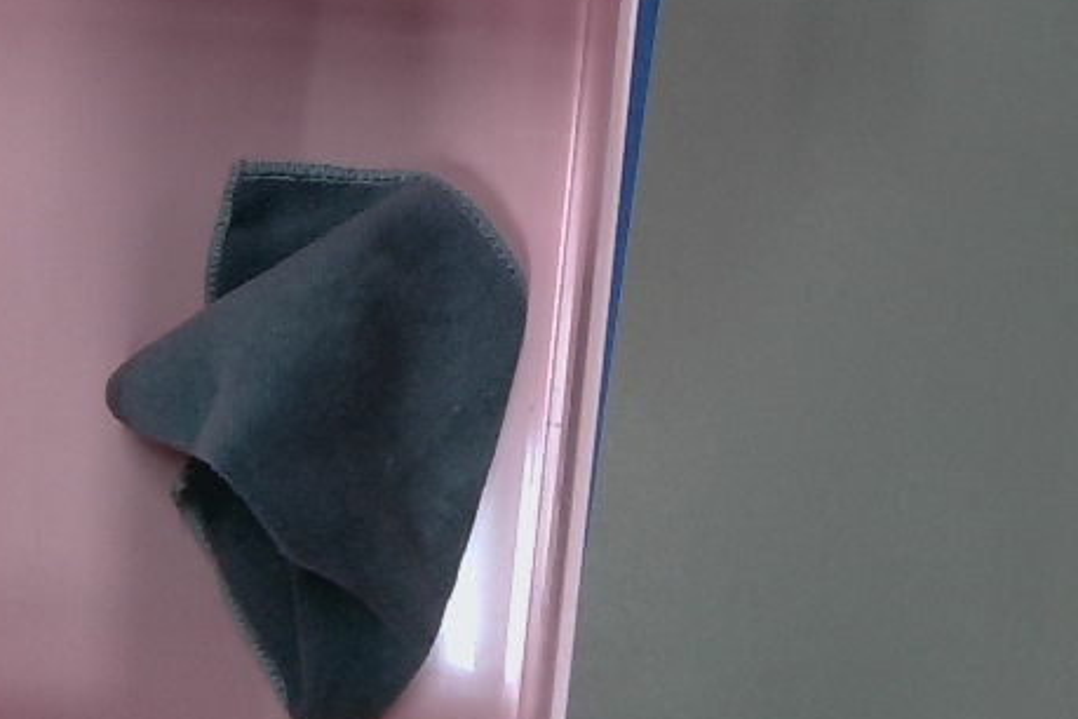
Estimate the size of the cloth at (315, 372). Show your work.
Actual size ≈ 16.0 cm
Endpoints: (239, 619), (378, 173)
Size in the image = √((378 - 239)² + (619 - 173)²) = 467 px
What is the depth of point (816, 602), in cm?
37.1
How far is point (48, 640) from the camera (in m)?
0.376
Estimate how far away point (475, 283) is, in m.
0.352
